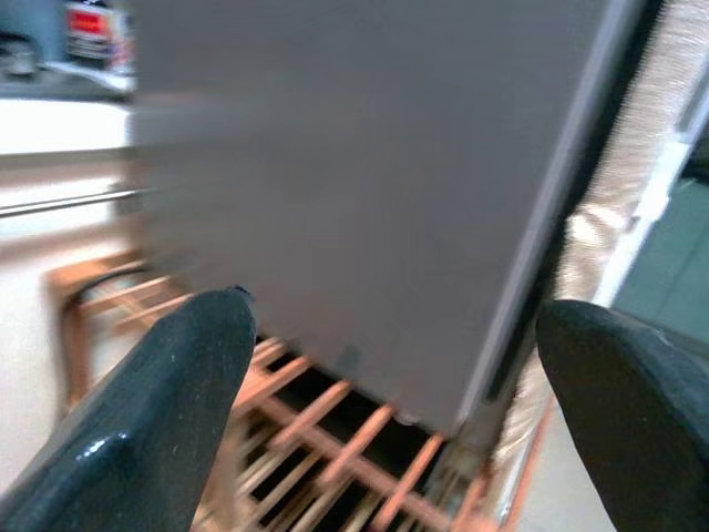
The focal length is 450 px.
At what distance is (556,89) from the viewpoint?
0.803ft

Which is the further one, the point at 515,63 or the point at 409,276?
the point at 409,276

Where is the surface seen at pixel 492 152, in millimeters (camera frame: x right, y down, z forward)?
(81, -68, 272)

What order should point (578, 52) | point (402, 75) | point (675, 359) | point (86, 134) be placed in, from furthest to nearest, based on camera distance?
point (86, 134) > point (402, 75) > point (578, 52) > point (675, 359)

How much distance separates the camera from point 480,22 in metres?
0.254

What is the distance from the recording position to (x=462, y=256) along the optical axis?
0.302 meters

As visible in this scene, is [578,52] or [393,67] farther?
[393,67]

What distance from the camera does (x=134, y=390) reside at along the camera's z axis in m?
0.060

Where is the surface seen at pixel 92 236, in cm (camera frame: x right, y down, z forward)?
(-30.9, -3.3, 51.7)

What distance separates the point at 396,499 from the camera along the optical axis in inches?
12.22

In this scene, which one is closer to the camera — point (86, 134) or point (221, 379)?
point (221, 379)

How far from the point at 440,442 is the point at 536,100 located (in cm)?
26.6

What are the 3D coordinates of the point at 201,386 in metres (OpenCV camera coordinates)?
(-0.025, 0.019, 0.070)

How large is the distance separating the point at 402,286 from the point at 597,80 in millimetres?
177

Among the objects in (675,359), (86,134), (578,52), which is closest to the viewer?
(675,359)

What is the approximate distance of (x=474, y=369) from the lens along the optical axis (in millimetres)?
325

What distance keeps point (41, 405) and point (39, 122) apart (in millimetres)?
339

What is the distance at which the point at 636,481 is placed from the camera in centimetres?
6.9

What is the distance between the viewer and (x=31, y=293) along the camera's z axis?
0.484 metres

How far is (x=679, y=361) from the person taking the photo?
0.222 feet

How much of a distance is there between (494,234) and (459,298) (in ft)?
0.175

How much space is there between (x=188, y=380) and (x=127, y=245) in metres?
0.515

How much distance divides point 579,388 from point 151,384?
7.6 cm
